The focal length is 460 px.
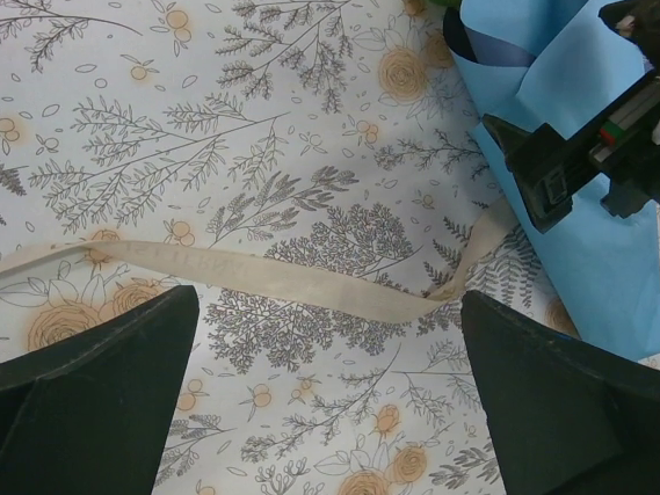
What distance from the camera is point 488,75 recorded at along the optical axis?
296mm

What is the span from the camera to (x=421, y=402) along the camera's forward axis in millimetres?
333

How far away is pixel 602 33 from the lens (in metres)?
0.261

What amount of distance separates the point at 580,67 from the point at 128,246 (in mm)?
292

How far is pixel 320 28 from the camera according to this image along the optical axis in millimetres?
310

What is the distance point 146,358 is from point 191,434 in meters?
0.197

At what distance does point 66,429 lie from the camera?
77 mm

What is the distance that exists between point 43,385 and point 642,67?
0.342m

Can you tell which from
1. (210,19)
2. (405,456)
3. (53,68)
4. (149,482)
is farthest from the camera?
(405,456)

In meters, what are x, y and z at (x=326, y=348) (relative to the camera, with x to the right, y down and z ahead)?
(-0.002, 0.068, 0.310)

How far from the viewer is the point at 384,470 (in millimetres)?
323

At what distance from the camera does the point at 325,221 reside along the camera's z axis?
0.310 m

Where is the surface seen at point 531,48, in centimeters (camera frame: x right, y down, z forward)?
(13.6, -13.4, 30.2)

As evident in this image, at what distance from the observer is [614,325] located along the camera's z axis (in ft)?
1.140

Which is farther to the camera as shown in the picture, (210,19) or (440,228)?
(440,228)

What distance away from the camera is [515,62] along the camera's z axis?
0.939 ft

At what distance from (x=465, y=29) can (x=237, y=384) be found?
0.890ft

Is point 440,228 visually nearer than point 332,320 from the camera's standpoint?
No

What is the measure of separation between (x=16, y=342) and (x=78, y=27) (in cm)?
18.4

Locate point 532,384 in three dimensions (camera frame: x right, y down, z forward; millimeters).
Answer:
(44, 29, 97)

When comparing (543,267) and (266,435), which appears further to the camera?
(543,267)

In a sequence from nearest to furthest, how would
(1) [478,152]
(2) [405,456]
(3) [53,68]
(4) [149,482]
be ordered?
(4) [149,482] < (3) [53,68] < (2) [405,456] < (1) [478,152]

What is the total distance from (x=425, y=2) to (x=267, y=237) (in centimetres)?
21.3
